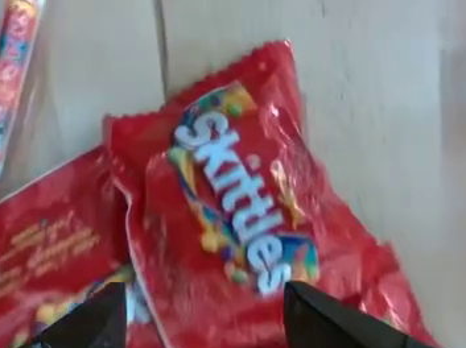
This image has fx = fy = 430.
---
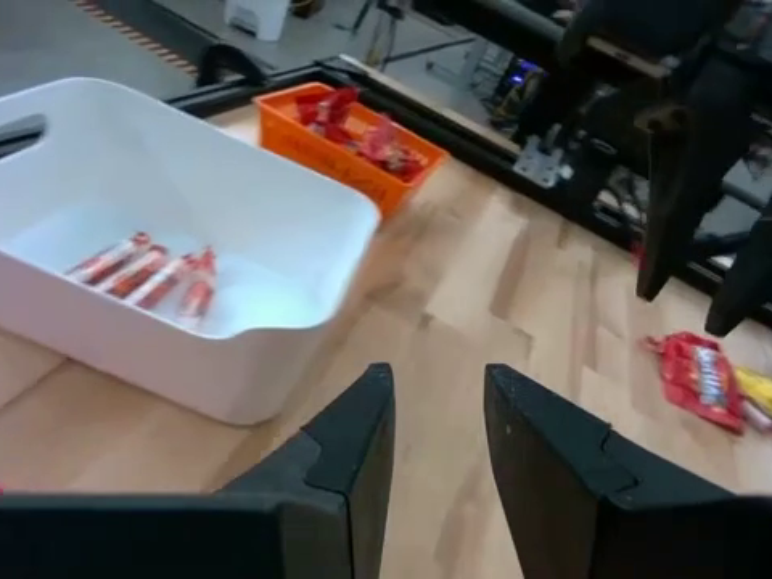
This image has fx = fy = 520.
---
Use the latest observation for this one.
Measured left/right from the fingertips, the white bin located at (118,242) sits 18.0 cm left.
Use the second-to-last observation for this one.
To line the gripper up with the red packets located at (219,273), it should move 0.2 cm right and 0.2 cm up.
